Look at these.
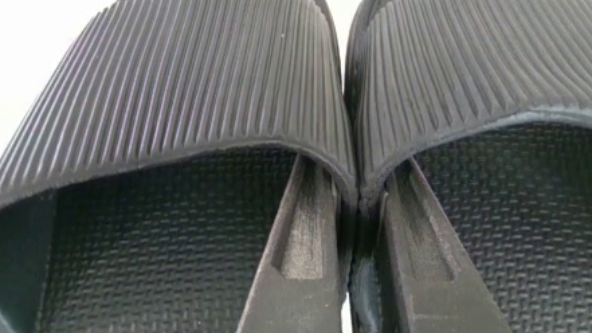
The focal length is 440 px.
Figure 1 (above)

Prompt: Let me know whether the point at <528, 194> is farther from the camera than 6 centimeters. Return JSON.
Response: {"answer": true}

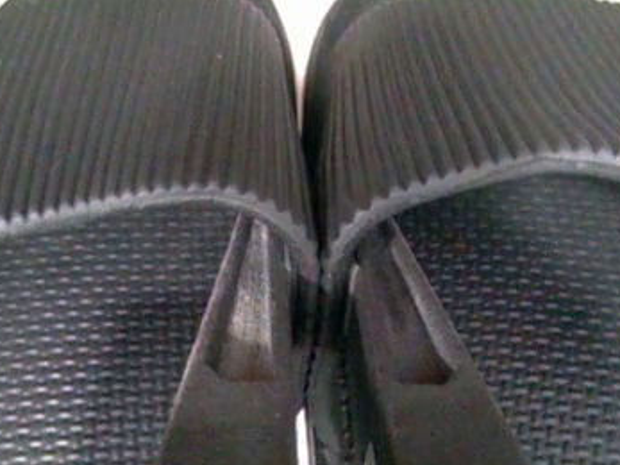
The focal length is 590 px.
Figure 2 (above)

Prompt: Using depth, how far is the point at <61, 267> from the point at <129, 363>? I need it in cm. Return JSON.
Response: {"answer_cm": 3.1}

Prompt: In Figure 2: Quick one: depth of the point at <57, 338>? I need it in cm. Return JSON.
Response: {"answer_cm": 13.1}

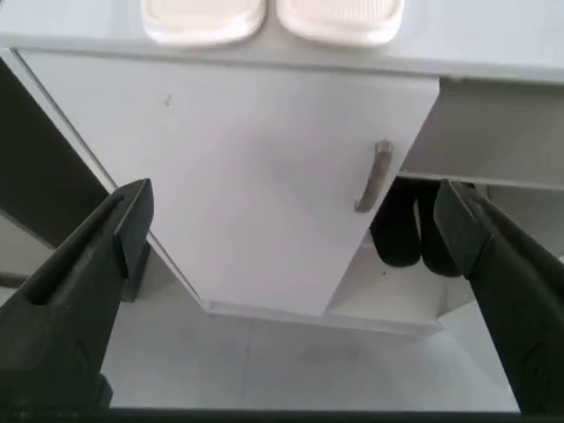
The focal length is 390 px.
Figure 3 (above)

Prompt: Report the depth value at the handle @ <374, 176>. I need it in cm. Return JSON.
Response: {"answer_cm": 34.0}

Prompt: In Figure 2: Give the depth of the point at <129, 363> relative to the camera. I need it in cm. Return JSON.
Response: {"answer_cm": 12.9}

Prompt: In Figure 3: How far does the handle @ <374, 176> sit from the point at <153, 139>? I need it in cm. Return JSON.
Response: {"answer_cm": 20.0}

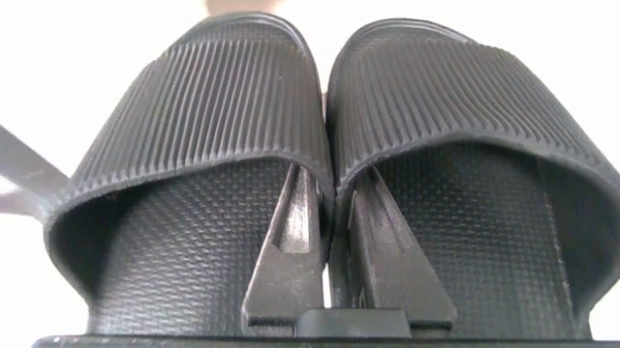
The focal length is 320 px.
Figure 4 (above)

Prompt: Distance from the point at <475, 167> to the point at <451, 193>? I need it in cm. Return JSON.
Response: {"answer_cm": 1.9}

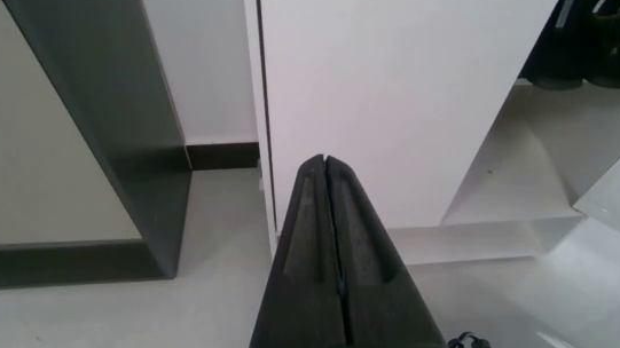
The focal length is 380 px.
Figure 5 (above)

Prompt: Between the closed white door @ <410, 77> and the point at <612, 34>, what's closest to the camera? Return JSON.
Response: {"answer": "closed white door @ <410, 77>"}

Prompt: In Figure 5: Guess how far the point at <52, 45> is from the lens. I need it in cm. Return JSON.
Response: {"answer_cm": 32.4}

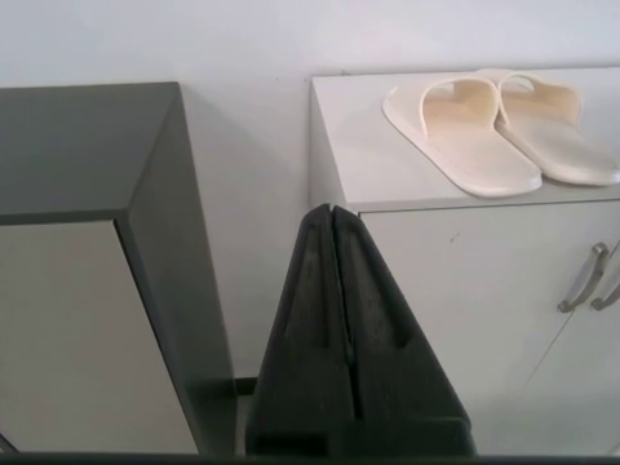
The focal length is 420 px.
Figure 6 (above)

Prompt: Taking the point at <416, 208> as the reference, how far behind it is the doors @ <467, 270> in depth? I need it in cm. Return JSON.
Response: {"answer_cm": 5.1}

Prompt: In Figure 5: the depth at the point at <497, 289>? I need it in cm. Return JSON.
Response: {"answer_cm": 64.5}

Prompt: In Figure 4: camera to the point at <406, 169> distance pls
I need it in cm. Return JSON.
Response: {"answer_cm": 14.8}

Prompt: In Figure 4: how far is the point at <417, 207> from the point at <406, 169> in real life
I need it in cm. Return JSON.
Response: {"answer_cm": 1.8}

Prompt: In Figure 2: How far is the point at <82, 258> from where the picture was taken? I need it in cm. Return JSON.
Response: {"answer_cm": 14.1}

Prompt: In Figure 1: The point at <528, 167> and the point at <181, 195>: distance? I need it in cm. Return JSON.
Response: {"answer_cm": 9.2}

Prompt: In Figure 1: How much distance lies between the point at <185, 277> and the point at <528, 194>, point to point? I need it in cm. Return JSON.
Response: {"answer_cm": 8.9}

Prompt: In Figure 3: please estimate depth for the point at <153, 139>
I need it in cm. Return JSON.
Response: {"answer_cm": 34.1}

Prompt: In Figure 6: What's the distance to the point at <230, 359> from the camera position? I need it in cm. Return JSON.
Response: {"answer_cm": 84.7}

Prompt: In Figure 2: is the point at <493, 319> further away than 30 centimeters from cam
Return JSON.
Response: {"answer": false}

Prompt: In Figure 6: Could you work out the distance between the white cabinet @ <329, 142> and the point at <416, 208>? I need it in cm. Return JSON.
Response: {"answer_cm": 11.3}

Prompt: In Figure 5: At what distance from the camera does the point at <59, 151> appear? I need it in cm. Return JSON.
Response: {"answer_cm": 39.6}

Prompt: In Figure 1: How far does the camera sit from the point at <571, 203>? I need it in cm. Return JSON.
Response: {"answer_cm": 10.8}

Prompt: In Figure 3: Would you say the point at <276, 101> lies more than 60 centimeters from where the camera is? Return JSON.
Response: {"answer": false}

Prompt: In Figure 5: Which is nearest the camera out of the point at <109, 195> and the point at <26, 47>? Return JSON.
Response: {"answer": "point at <26, 47>"}

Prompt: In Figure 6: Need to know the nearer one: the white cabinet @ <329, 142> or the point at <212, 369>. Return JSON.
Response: {"answer": "white cabinet @ <329, 142>"}

